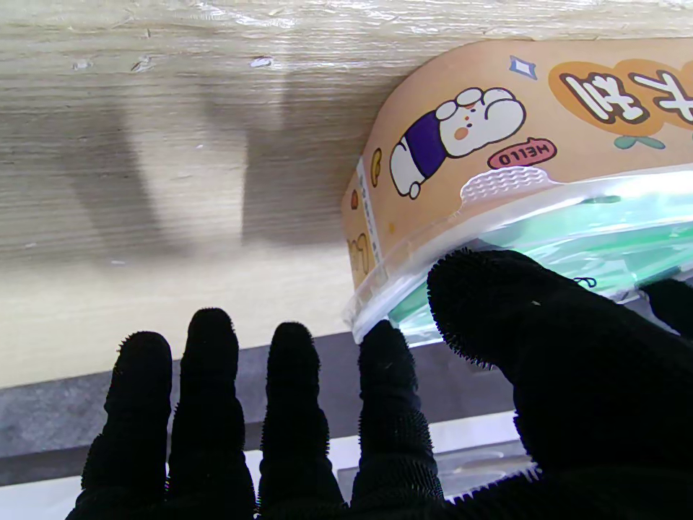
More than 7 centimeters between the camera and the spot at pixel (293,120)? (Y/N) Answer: Y
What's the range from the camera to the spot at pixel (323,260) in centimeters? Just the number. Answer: 22.5
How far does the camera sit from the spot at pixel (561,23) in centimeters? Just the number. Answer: 11.3
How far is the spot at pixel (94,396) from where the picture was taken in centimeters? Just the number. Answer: 33.8
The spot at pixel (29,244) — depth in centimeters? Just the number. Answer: 13.9
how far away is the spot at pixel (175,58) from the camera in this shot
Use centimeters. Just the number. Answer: 8.9
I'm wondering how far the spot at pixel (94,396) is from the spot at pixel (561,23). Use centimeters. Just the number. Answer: 41.2
